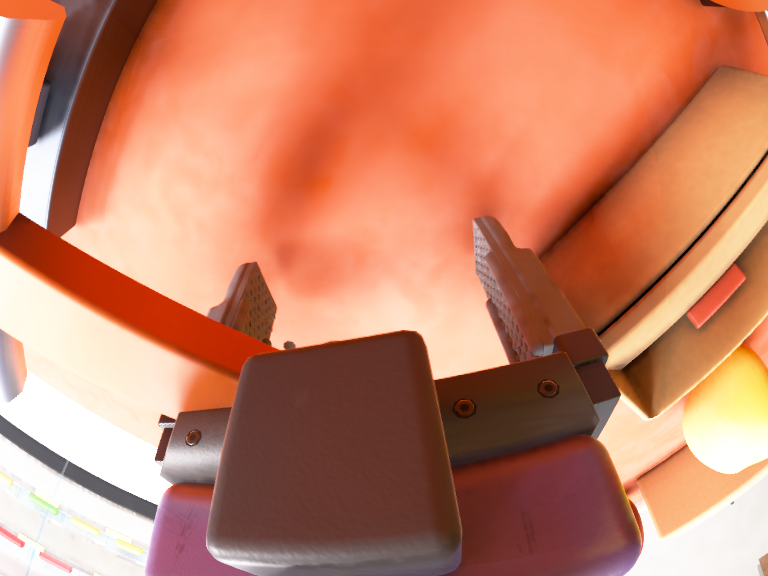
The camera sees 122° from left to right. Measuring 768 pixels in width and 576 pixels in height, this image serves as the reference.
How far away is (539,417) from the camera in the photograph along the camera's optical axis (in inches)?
2.40

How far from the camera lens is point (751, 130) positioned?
8.4 centimetres

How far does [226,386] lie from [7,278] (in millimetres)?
57

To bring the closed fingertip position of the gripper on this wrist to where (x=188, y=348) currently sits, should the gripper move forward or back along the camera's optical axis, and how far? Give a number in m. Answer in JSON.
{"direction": "back", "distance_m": 0.091}

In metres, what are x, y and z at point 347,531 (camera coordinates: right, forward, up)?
(-0.004, 0.033, -0.026)

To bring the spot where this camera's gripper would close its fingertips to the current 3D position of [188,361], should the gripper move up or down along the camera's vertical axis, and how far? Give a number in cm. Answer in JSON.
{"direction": "down", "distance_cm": 2.5}

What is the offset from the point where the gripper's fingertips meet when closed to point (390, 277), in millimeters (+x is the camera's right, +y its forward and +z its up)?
(10, 20, -5)

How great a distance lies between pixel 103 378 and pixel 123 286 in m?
0.026

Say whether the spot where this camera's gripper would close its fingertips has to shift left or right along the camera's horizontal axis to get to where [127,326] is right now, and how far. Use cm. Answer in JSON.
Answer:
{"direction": "left", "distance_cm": 4.4}

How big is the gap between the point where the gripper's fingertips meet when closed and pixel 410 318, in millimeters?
49

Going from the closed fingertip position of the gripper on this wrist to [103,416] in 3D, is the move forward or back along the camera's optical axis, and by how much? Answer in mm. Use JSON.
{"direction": "forward", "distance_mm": 93}

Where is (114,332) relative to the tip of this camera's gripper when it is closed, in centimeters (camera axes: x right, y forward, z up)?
(-4.8, -9.9, -1.9)

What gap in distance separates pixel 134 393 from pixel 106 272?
31 millimetres

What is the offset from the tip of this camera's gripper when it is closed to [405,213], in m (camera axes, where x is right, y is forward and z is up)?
(0.017, 0.000, 0.023)

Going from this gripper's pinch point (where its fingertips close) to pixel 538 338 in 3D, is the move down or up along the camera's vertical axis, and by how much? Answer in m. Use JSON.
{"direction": "down", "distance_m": 0.024}

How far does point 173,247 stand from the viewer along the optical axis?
16.0cm

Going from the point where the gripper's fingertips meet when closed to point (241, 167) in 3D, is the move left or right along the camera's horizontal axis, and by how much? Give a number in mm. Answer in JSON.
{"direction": "left", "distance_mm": 54}

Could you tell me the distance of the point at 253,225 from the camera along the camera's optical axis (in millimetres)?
157

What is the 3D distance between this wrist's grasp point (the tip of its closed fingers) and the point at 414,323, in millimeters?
53

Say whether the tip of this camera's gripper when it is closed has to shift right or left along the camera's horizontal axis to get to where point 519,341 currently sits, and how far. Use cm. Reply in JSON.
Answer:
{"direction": "right", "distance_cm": 5.0}
